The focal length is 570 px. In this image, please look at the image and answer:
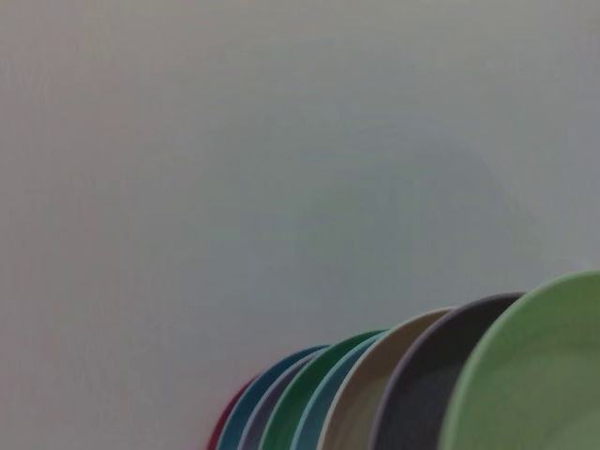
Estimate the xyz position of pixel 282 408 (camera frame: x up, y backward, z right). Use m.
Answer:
(-0.095, -0.302, -0.006)

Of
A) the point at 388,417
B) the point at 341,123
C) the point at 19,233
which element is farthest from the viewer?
the point at 341,123

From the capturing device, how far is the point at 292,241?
17.81 inches

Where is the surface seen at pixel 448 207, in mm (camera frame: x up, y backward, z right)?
(17, -483, 130)

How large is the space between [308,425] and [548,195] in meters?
0.337

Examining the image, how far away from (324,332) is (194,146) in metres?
0.178

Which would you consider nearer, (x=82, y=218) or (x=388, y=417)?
(x=388, y=417)

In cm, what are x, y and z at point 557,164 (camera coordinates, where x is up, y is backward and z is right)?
(5.6, -50.8, 23.2)

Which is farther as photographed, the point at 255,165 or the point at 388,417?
the point at 255,165

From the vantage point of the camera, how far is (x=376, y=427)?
215mm

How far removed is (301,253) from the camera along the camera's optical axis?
452mm

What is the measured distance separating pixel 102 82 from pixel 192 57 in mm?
74

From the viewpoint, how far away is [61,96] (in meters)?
0.433

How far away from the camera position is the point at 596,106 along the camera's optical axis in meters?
0.527

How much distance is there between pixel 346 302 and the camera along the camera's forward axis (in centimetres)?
45.0

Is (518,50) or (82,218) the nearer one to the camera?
(82,218)

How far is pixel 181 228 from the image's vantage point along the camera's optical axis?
1.438 ft

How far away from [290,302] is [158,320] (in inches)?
3.90

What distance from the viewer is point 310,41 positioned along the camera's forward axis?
48.7 centimetres

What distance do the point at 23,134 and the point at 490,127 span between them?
379mm

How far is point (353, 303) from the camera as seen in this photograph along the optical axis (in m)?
0.451

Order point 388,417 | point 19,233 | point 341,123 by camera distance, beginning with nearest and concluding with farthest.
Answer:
point 388,417 → point 19,233 → point 341,123

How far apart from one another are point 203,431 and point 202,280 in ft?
0.353
